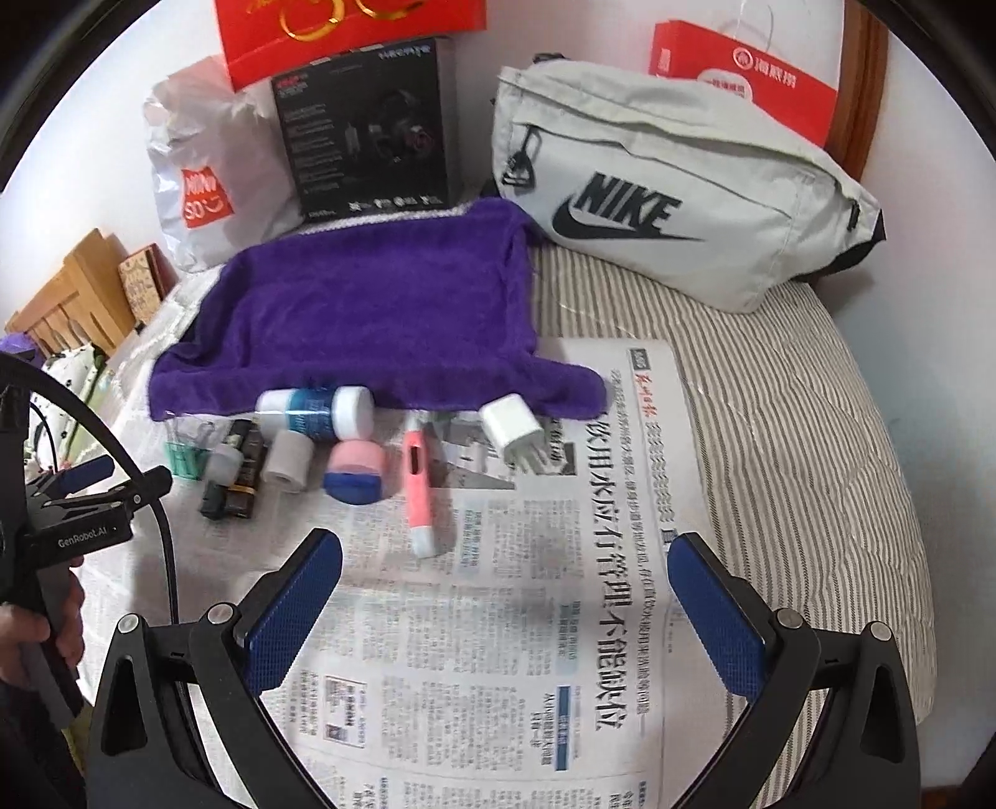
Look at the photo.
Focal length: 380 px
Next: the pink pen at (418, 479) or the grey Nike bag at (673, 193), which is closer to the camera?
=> Of the pink pen at (418, 479) and the grey Nike bag at (673, 193), the shallower in depth is the pink pen.
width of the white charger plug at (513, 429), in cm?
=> The real width of the white charger plug at (513, 429) is roughly 3.0 cm.
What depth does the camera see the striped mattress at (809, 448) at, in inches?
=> From the viewpoint of this photo, the striped mattress at (809, 448) is 9.1 in away.
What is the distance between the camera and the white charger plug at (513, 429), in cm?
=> From the viewpoint of this photo, the white charger plug at (513, 429) is 21.7 cm away.
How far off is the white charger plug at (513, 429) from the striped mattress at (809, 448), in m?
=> From the striped mattress at (809, 448) to the white charger plug at (513, 429) it is 0.234 m.
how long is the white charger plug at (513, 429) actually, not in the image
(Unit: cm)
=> The physical length of the white charger plug at (513, 429) comes to roughly 5.2 cm.
